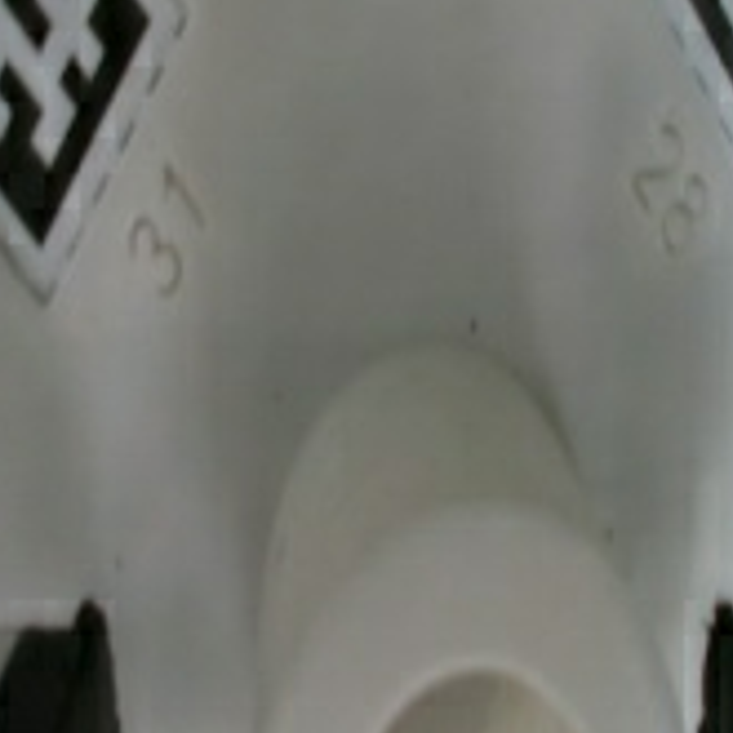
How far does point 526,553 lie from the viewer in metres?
0.06

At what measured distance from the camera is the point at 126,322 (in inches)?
3.29

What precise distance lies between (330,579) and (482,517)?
0.01 metres

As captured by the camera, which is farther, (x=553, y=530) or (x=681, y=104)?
(x=681, y=104)

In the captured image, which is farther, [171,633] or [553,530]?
[171,633]

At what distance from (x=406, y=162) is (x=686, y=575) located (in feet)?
0.17

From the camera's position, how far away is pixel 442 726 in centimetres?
9.5

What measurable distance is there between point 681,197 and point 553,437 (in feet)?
0.08

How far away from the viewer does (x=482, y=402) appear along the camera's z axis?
0.253 feet

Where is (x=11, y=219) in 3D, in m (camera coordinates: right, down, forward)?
(-0.041, -0.009, 0.081)

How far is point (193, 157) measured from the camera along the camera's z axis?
8.1 centimetres

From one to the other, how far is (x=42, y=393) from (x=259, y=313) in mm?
26

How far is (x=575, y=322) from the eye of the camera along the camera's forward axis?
0.09m

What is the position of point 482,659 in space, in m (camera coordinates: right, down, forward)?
(0.010, 0.015, 0.064)

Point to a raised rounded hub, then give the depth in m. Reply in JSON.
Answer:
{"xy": [437, 530], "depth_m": 0.062}

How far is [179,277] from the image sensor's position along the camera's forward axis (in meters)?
0.08

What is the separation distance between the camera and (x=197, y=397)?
86 millimetres
